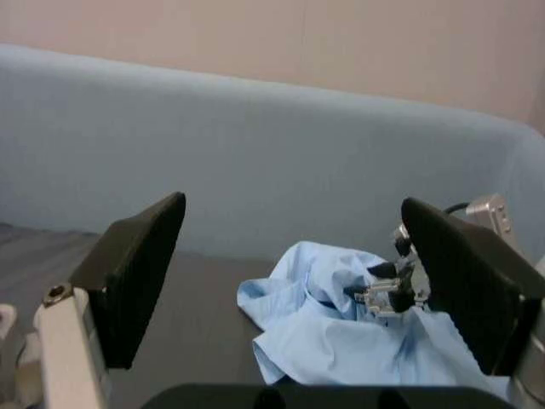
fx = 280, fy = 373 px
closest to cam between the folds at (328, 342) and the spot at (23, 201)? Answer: folds at (328, 342)
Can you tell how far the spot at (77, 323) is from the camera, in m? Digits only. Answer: 0.068
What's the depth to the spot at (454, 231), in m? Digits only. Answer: 0.100
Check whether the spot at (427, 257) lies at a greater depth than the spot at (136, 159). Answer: No.
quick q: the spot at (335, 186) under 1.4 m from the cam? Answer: Yes.
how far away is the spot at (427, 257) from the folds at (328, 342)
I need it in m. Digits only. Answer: 0.350
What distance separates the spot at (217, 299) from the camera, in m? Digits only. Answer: 0.619
